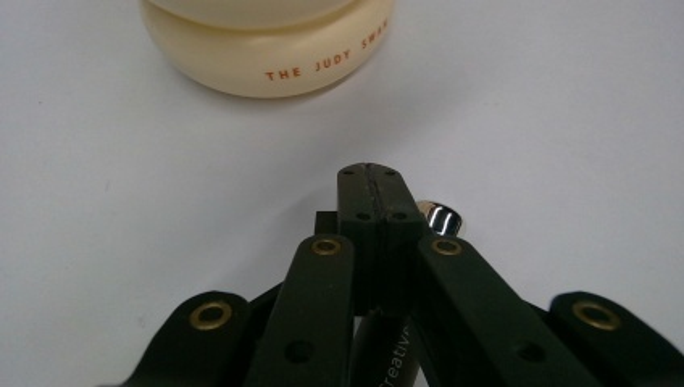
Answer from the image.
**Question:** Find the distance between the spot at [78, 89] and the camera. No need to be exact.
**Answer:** About 14 cm from the camera.

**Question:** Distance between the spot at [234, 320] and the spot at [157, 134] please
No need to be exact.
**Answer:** Looks like 10 cm.

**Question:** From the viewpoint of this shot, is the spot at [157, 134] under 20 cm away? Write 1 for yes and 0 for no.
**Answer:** 1

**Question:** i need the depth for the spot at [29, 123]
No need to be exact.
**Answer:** It's 13 cm away.

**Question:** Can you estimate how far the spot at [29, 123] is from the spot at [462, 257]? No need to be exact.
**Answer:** About 16 cm.

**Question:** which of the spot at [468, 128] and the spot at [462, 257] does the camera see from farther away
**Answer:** The spot at [468, 128].

